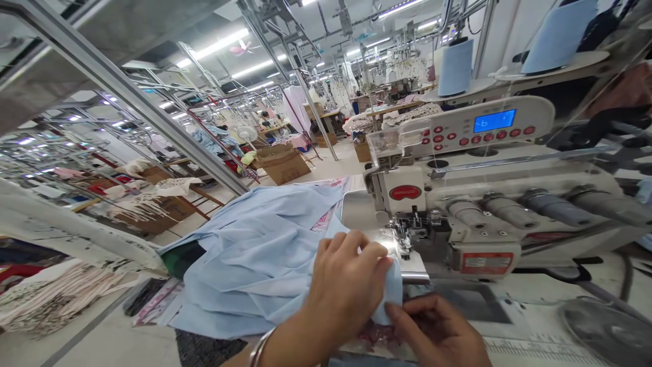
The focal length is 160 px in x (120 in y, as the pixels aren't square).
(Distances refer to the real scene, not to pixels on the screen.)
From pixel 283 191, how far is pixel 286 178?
6.298ft

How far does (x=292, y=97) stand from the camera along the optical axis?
8.966 feet

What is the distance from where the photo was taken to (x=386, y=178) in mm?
178

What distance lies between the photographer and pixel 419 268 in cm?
19.2

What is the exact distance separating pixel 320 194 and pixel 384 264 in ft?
1.101

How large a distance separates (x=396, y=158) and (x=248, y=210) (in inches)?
19.63

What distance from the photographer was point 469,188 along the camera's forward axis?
6.70 inches

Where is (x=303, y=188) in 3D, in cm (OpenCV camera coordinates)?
(-10.0, 2.7, 52.8)

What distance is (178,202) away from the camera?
7.056 ft

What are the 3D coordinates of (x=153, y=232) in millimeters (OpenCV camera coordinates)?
(-2364, 874, 2087)

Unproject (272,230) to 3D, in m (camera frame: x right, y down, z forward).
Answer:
(-0.155, 0.162, 0.404)

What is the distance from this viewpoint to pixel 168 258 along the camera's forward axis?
0.408 metres

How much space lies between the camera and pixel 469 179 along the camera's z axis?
6.94 inches

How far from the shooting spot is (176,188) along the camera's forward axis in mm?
1454

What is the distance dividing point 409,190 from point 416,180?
0.017m

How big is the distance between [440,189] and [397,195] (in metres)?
0.046

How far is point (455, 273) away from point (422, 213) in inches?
5.96

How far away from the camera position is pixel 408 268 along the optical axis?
0.640 feet
